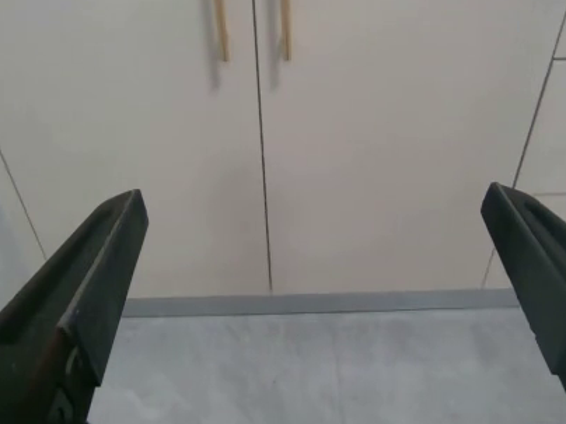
depth at the double doors at <255, 105>: 65.5 cm
more distant of pixel <366, 37> / pixel <439, 232>: pixel <439, 232>
pixel <444, 349> observed depth: 87.9 cm
deeper of pixel <495, 301> and pixel <27, 87>: pixel <495, 301>
sensor-to-pixel <430, 25> distance: 59.6 cm
camera range to pixel <322, 340>: 90.4 cm
